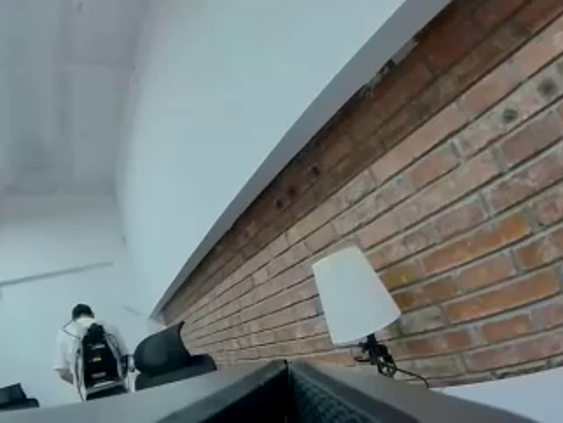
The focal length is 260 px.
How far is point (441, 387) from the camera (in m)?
0.529
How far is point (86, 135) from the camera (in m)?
2.098
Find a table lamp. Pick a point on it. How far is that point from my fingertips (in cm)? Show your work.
Where the fingertips would meet: at (268, 360), depth ≈ 10.7 cm
Table lamp: at (359, 305), depth ≈ 49.7 cm
Forward = object depth - fingertip depth = 49.7 - 10.7 = 39.0 cm
Right of the fingertips ≈ 15.2 cm
Down from the fingertips ≈ 8.1 cm
Total distance = √(forward² + right² + down²) = √(39.0² + 15.2² + 8.1²) = 42.6 cm
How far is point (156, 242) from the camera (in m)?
1.686
